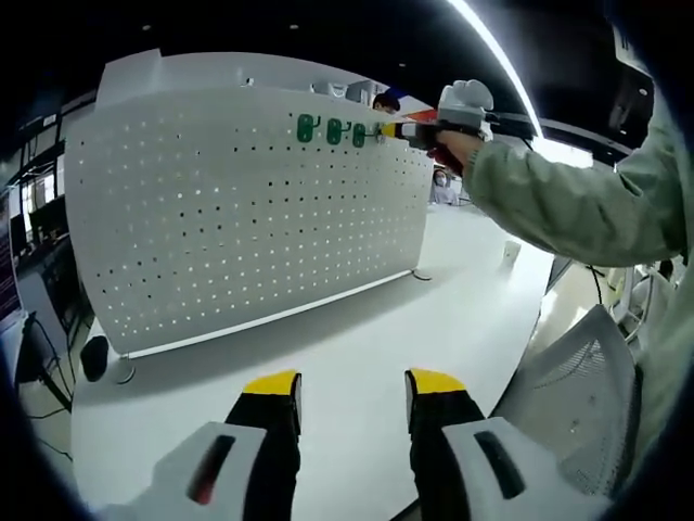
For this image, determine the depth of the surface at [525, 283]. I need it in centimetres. 58.5 cm
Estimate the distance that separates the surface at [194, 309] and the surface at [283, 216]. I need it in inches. 7.8 in
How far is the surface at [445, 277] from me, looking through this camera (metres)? 0.592 m
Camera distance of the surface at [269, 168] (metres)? 0.284 m
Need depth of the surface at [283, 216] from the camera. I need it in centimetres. 32.7 cm
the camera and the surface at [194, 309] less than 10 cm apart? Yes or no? no
